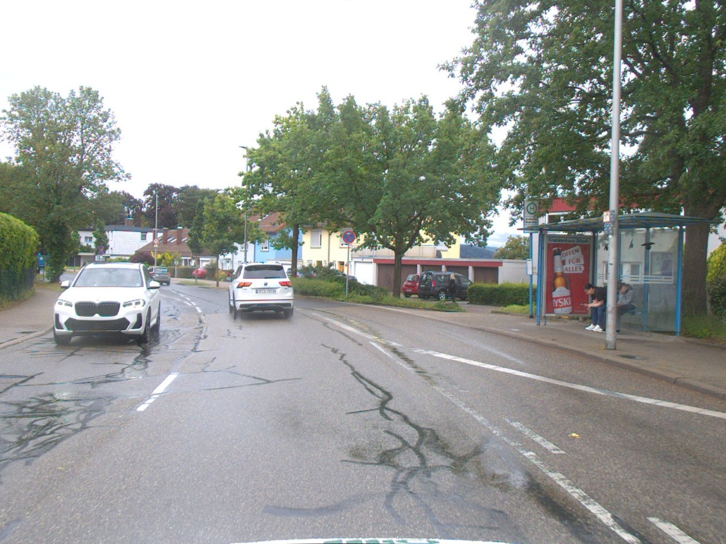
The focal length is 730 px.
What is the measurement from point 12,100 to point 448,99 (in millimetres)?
39178

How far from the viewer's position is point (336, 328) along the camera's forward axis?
18.4 m

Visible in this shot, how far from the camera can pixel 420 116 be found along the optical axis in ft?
102

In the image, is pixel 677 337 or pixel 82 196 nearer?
pixel 677 337

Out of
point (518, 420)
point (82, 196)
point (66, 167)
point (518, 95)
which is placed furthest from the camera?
point (82, 196)

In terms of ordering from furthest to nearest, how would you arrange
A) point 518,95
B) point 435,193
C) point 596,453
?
1. point 435,193
2. point 518,95
3. point 596,453

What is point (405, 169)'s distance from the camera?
109 feet

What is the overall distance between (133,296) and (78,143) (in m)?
34.0

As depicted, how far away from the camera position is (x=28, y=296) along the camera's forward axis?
102 ft

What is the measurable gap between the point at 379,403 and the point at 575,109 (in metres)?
12.1

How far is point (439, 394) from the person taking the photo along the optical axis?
9.06 metres

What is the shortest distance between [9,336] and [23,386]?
8067mm

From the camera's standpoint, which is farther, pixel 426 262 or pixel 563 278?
pixel 426 262

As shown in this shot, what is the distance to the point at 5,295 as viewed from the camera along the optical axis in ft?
85.2

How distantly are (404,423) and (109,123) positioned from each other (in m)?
45.3

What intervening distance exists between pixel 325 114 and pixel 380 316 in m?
15.0

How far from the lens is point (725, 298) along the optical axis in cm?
1602

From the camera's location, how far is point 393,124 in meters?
36.5

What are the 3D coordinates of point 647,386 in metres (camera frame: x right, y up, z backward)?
(3.61, -1.38, -9.43)

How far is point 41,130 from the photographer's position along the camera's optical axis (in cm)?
4574

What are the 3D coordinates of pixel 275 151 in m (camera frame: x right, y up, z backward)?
(-4.85, 6.38, -40.60)

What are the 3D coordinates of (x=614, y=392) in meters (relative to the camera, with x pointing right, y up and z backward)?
(3.07, -1.41, -9.07)

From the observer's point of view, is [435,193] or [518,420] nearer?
[518,420]
